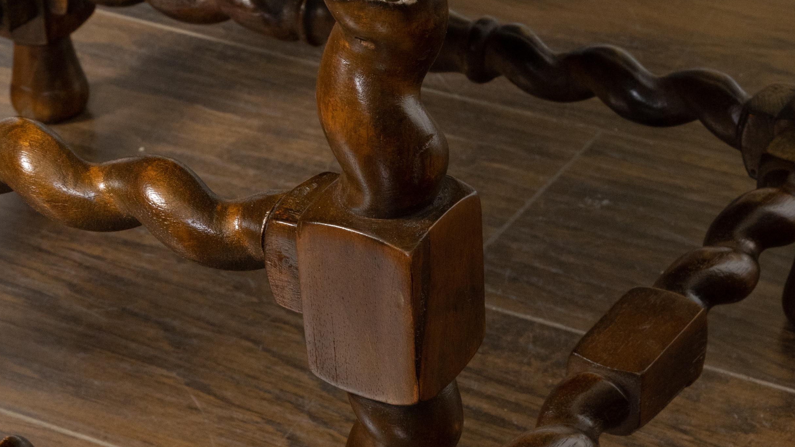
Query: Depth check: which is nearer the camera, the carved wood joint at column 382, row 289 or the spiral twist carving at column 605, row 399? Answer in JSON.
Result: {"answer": "carved wood joint"}
